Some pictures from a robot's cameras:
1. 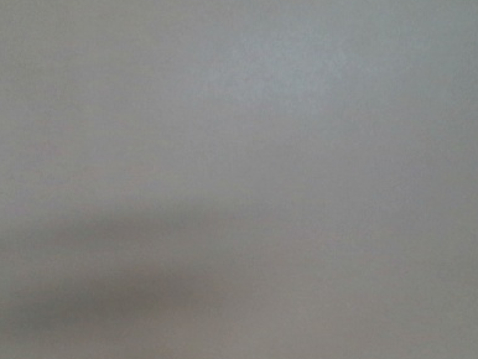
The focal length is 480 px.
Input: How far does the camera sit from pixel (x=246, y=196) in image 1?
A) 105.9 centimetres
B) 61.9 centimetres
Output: B
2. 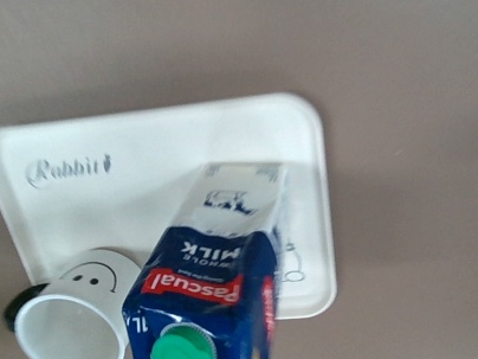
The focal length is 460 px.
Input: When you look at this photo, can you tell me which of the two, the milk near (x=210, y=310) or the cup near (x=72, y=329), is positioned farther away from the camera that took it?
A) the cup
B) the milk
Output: A
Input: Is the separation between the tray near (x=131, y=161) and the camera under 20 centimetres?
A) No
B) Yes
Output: A
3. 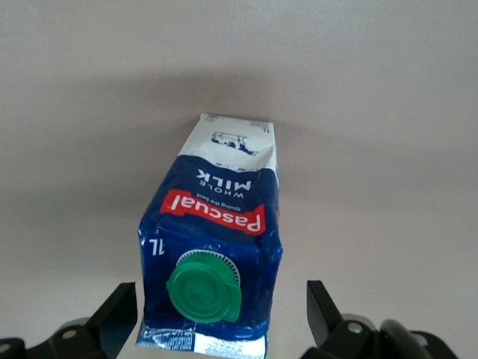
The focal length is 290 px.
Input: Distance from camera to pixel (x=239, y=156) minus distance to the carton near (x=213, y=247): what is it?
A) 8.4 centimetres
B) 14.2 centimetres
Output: A
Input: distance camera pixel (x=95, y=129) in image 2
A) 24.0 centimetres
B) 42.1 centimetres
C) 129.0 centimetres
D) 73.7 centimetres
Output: B
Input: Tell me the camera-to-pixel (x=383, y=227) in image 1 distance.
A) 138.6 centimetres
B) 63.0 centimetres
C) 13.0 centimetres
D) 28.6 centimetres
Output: B
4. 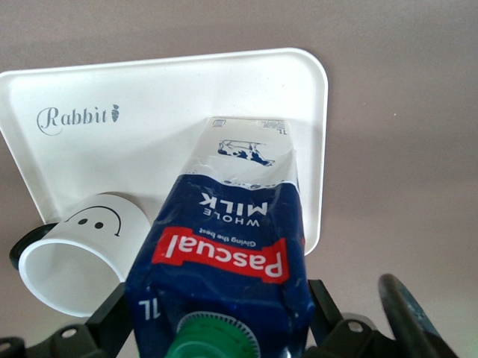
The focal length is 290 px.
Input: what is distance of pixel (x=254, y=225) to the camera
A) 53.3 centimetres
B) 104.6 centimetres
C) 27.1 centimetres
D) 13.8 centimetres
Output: D
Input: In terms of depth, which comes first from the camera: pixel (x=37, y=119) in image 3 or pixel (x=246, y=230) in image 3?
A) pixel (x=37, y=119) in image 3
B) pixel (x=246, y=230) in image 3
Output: B
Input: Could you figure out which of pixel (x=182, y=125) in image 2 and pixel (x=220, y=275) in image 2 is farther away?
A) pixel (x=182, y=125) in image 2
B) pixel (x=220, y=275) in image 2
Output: A
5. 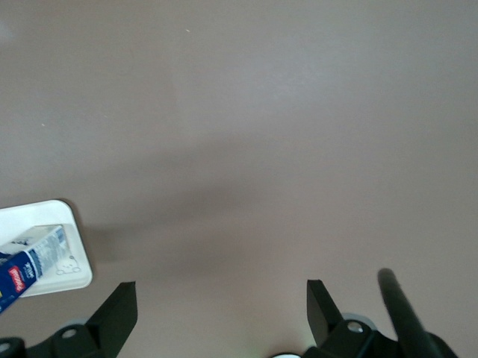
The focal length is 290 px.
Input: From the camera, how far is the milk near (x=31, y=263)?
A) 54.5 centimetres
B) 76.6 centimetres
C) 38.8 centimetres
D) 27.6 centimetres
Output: A
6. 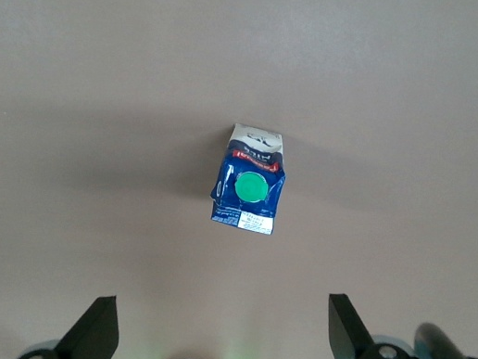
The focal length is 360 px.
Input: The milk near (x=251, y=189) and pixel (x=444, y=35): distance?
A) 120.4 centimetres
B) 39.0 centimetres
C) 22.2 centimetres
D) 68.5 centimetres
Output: B
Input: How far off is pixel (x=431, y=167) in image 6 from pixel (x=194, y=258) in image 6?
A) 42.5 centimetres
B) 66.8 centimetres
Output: A
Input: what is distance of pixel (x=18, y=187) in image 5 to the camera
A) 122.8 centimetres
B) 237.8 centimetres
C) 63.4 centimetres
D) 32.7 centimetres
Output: C
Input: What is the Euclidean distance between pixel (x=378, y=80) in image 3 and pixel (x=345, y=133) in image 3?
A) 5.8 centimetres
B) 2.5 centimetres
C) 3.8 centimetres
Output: A
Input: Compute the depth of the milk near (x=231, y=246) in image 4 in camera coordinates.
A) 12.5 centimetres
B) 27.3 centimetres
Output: A
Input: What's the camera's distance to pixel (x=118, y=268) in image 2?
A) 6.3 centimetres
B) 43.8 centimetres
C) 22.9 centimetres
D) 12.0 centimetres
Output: B
